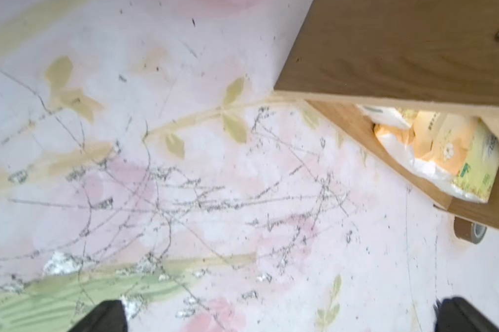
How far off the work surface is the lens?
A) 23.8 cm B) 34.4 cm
A) 23.8 cm
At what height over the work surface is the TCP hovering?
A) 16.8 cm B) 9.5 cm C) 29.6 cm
A) 16.8 cm
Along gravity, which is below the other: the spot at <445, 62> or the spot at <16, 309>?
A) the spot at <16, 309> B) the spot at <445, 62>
A) the spot at <16, 309>
